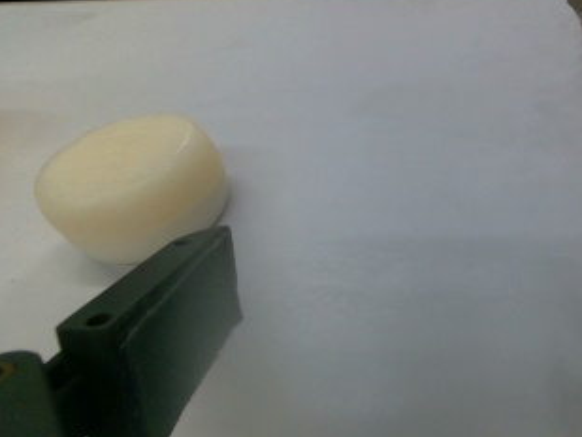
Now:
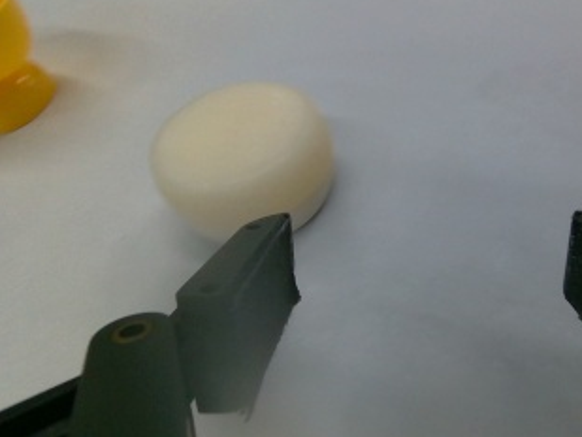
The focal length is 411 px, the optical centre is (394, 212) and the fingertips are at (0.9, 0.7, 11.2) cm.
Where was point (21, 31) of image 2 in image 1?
out of view
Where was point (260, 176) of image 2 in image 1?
[146, 185]
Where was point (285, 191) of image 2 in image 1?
[172, 198]
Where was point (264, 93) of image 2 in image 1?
[151, 121]
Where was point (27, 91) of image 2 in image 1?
out of view
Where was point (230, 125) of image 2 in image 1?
[116, 149]
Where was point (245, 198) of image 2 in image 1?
[132, 207]
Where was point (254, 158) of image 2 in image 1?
[139, 172]
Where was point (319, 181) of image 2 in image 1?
[208, 190]
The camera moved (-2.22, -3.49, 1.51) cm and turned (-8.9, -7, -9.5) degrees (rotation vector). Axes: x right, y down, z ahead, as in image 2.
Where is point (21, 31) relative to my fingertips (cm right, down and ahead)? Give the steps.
Match in image 1: out of view, so can't triangulate
Depth by eye: about 20.6 cm
Right of the camera: about -18.8 cm
Down from the camera: about -9.2 cm
Offset = (right, down, depth) - fingertips = (-18.8, -9.2, 20.6) - (0.9, 0.7, 11.2) = (-19.7, -9.9, 9.4) cm
Between the fingers? no
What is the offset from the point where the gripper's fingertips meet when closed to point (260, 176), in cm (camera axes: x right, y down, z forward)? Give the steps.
Match in image 1: (146, 185)
Lens distortion: small
Corrected for the turn = (146, 185) rotated by (8.9, 7, 9.5) degrees = (217, 88)
Disparity in y = 88 - 176 = -88 px
Pixels from centre = 88 - 212 = -124 px
Depth = (focal length * move down - pixels from centre * move ahead) / disparity = (411 * (-3.49) - (-124) * 1.51) / (-88) = (-1434.39 - (-187.24)) / (-88) = -1247.15 / (-88) = 14.2 cm
Right of the camera = (x - centre x) * depth / focal length = (260 - 394) * 14.2 / 411 = -4.6 cm
Down from the camera = (y - centre y) * depth / focal length = (176 - 212) * 14.2 / 411 = -1.2 cm
Offset = (right, down, depth) - fingertips = (-4.6, -1.2, 14.2) - (0.9, 0.7, 11.2) = (-5.5, -1.9, 3.0) cm
Between the fingers? no
